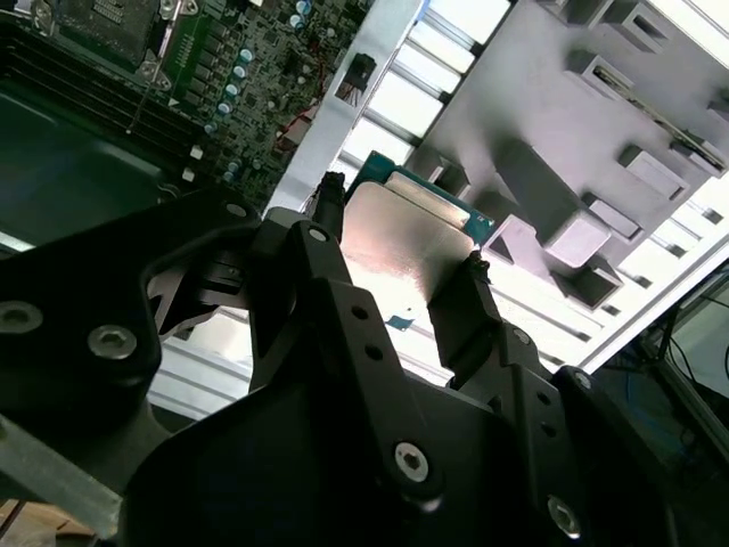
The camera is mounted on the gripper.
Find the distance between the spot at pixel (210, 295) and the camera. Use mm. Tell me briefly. The z-distance from the camera to the spot at pixel (210, 295) is 104 mm.
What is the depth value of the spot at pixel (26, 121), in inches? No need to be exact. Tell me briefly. The distance between the lens and the spot at pixel (26, 121) is 12 in.
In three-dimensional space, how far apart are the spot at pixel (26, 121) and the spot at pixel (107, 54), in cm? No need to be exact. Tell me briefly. Straight-line distance, the spot at pixel (26, 121) to the spot at pixel (107, 54): 8 cm.
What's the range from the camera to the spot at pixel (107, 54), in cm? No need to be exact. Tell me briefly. The spot at pixel (107, 54) appears at a camera distance of 31 cm.
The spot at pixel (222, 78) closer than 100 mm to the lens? No
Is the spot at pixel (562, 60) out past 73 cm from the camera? No
